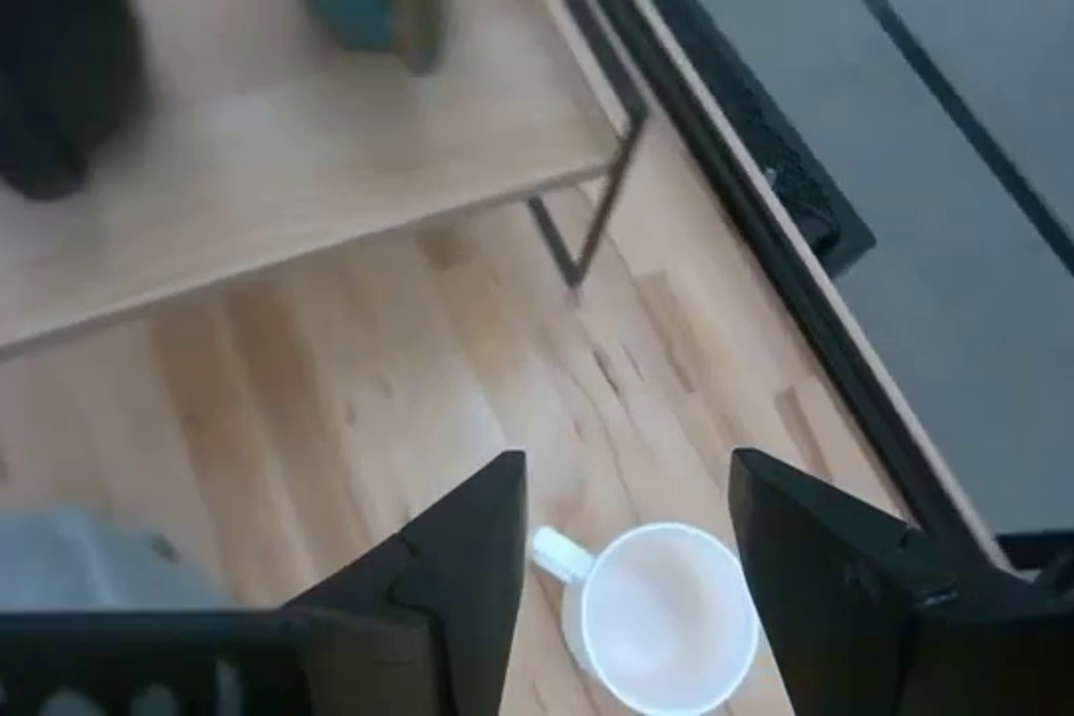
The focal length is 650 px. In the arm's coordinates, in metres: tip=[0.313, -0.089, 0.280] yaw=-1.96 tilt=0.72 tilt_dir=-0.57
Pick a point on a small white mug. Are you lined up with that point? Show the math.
Small white mug: pixel (665, 615)
Where the gripper would land, going straight down: (507, 558)
Offset right in the picture: about 0.082 m
Offset up in the picture: about -0.030 m
Picture right, in the arm's axes = (cos(yaw), sin(yaw)) = (cos(-1.96), sin(-1.96)) = (-0.379, -0.925)
Picture up, in the arm's axes = (-sin(yaw), cos(yaw)) = (0.925, -0.379)
Move = offset right * picture right + offset up * picture up = 0.082 * (-0.379, -0.925) + (-0.030) * (0.925, -0.379) = (-0.059, -0.064) m
Goal = tip + move = (0.313, -0.089) + (-0.059, -0.064) = (0.254, -0.153) m
Length of the move = sqrt((-0.059)^2 + (-0.064)^2) = 0.087 m
Lined up (within 0.02 m)? 0.087 >= 0.02, so no
